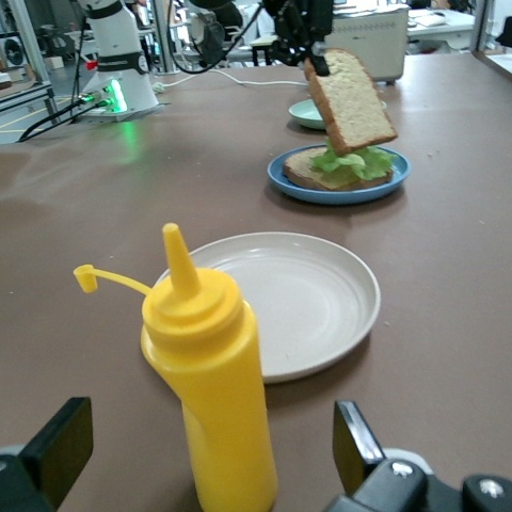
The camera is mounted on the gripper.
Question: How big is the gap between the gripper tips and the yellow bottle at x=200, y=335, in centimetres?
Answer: My estimate: 4.0 cm.

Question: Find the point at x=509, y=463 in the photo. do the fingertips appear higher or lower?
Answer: The fingertips are higher in the photo.

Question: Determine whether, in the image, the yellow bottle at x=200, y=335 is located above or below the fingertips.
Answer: The yellow bottle at x=200, y=335 appears above the fingertips in the image.

